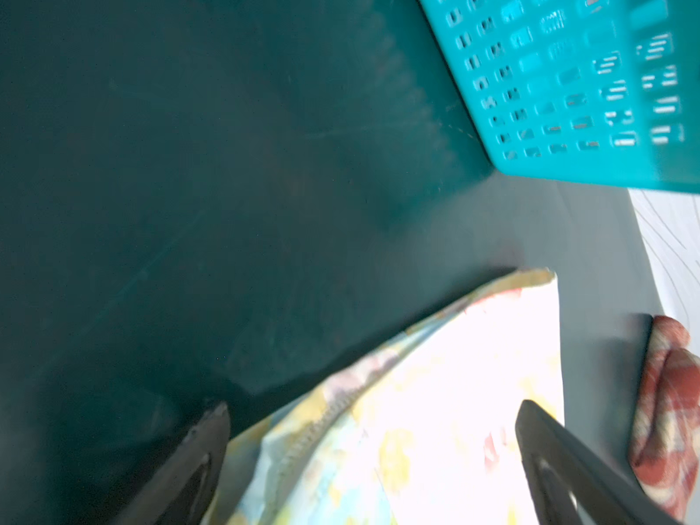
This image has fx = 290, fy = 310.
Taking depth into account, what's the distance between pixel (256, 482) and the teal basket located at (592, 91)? approx. 18.6 centimetres
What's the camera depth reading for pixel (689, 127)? approx. 9.6 centimetres
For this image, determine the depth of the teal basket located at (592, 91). approx. 11.3 centimetres
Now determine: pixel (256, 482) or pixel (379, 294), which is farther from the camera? pixel (379, 294)
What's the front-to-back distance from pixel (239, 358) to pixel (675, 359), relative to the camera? approx. 27.1 centimetres
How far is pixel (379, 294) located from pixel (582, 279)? approx. 24.0 centimetres
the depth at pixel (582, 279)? approx. 25.9 centimetres
